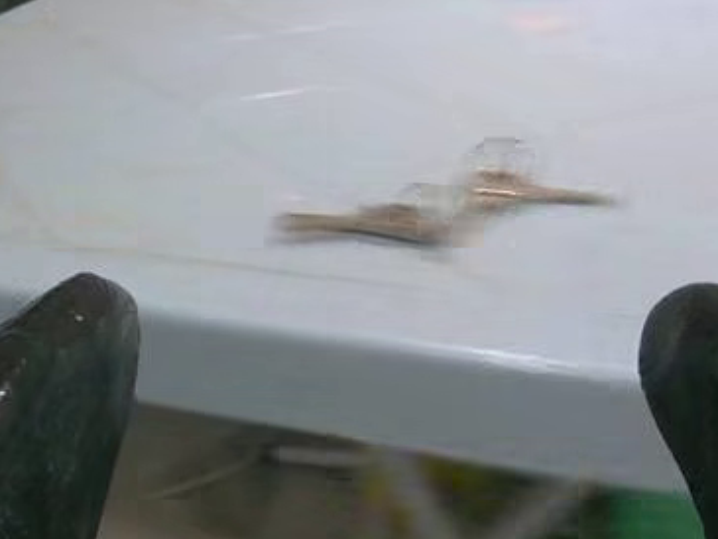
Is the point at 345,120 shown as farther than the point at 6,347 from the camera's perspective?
Yes

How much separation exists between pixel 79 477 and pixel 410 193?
25.6 centimetres

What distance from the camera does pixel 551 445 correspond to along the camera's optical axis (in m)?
0.231

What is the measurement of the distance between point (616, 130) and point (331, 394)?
0.225 metres

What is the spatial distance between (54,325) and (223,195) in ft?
0.800

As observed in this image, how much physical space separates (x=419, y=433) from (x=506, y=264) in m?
0.072

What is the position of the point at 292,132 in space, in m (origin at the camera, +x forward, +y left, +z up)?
(0.380, 0.033, 0.065)

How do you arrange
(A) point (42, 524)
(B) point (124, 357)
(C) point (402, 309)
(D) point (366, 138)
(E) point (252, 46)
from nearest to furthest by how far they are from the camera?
(A) point (42, 524) → (B) point (124, 357) → (C) point (402, 309) → (D) point (366, 138) → (E) point (252, 46)

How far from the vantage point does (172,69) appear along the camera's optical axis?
45.5cm

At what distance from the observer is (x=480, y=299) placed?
0.854 ft

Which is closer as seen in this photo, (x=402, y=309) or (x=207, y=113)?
(x=402, y=309)

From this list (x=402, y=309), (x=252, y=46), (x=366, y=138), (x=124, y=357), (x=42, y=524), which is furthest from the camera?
(x=252, y=46)

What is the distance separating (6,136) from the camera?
365 mm

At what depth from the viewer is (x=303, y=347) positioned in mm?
238

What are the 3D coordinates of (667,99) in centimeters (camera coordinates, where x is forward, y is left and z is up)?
(43.4, -16.4, 9.1)

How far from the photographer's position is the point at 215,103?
1.355 feet

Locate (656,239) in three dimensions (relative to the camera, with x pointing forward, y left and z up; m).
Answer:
(0.300, -0.109, 0.011)

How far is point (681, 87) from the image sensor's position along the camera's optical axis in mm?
452

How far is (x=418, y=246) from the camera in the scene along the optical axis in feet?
0.946

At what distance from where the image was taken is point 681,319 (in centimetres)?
9.4

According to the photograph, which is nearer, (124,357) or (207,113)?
(124,357)

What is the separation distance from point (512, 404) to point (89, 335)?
0.167 meters

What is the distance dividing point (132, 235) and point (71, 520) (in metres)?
0.222
